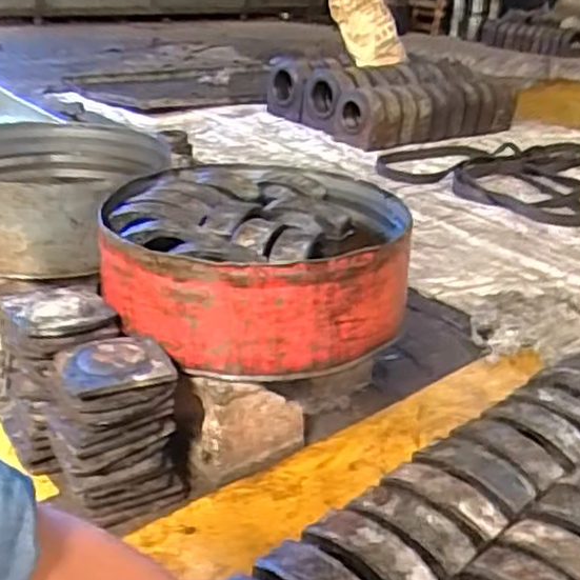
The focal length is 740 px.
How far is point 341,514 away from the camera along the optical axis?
986 millimetres

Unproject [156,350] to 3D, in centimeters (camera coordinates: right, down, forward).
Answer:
(-22.2, 9.9, 122.4)

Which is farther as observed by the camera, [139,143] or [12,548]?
[139,143]

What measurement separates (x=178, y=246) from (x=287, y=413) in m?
0.380

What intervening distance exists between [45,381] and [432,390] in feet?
2.710

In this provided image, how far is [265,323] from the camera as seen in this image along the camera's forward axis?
1.203 meters

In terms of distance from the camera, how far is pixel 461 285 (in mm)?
2214

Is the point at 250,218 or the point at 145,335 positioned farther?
the point at 250,218

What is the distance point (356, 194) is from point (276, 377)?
0.510 metres

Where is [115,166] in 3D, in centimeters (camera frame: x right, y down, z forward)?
(-48.8, -34.4, 203.6)

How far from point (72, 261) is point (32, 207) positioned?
0.490 feet

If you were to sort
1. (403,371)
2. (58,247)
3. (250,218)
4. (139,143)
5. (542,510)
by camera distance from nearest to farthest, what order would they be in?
(542,510), (250,218), (58,247), (403,371), (139,143)

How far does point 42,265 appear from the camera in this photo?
1581 mm

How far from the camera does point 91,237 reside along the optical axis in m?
1.566

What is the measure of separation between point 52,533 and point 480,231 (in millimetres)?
2444

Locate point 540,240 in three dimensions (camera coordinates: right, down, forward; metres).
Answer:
(0.855, -0.171, 2.573)

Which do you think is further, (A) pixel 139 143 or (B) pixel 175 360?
(A) pixel 139 143

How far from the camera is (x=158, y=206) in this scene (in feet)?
4.660

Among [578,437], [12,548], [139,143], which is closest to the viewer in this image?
[12,548]

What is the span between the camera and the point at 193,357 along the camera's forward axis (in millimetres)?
1251

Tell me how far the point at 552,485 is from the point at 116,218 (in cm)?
83.6

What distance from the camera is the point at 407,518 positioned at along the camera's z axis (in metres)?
0.967

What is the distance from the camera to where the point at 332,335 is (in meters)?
1.248
